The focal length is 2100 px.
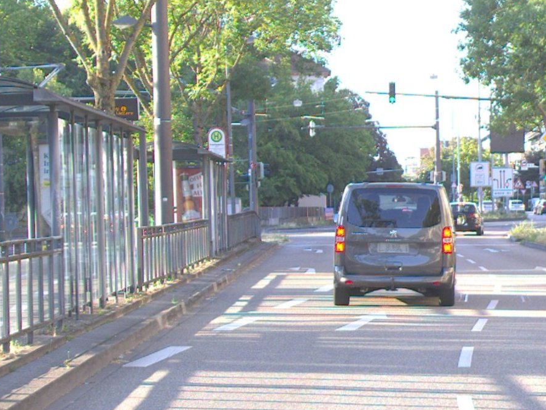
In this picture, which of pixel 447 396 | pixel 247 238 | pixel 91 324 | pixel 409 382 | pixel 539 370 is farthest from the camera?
pixel 247 238

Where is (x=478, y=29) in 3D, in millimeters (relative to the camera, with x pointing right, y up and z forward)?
(6567, 5556, 67079)

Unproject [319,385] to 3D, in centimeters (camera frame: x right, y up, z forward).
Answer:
(38, -148, 1741)

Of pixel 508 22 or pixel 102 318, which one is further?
pixel 508 22

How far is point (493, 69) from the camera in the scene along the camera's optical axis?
221 feet

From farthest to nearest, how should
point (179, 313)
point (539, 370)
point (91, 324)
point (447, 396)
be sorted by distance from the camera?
1. point (179, 313)
2. point (91, 324)
3. point (539, 370)
4. point (447, 396)

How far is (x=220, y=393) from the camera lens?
54.9 feet

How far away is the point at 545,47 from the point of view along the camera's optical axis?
2184 inches

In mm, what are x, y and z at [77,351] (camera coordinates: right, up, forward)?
(-1765, -1311, 19031)

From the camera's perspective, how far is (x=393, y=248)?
101 ft

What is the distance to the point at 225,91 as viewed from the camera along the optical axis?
57.1 metres

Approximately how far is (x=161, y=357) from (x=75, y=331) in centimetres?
115

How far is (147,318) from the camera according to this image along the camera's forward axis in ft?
80.3

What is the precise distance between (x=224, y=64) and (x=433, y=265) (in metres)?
26.9

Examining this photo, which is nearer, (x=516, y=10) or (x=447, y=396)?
(x=447, y=396)

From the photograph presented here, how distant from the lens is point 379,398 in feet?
53.2

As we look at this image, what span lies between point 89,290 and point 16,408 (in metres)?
9.76

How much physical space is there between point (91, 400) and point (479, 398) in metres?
2.98

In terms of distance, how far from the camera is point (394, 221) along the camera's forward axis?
30.9 meters

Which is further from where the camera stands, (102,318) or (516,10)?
(516,10)

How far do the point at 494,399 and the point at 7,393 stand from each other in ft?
12.4

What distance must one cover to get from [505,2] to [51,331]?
47993mm

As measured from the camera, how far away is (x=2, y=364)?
1660cm
